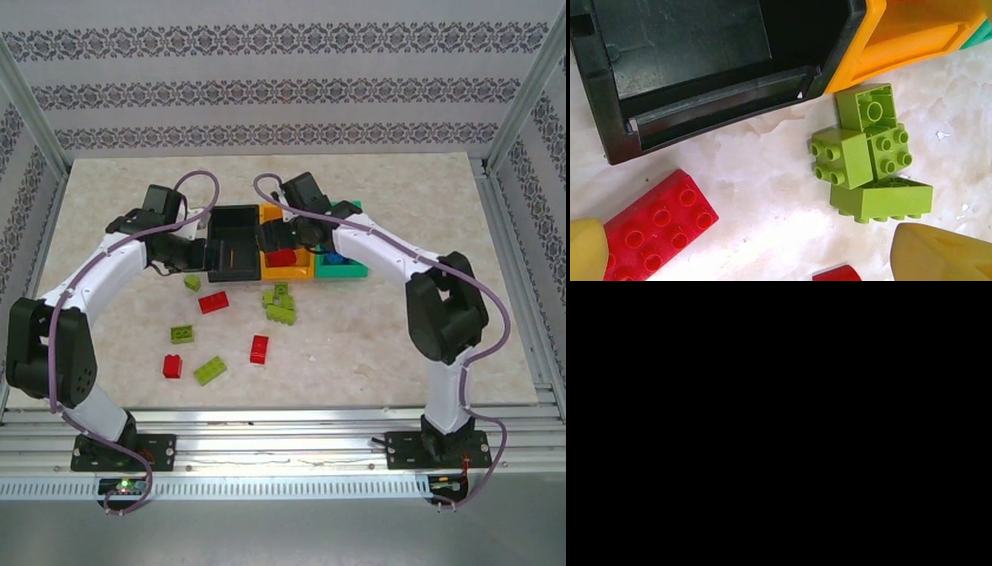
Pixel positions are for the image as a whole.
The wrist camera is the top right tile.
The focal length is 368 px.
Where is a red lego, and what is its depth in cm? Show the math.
Location: (655, 234)
Endpoints: (628, 207), (671, 258)
Span in pixels = √((671 − 628)² + (258 − 207)²) = 67 px
Actual span ≈ 3.5 cm
Distance from the camera = focal length × actual span / span in pixels = 368 × 3.5 / 67 = 19.2 cm
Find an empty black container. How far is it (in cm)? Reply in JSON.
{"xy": [595, 58], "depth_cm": 11.7}
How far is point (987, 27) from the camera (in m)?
0.246
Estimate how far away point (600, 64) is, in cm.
11.8
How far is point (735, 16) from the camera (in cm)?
21.8
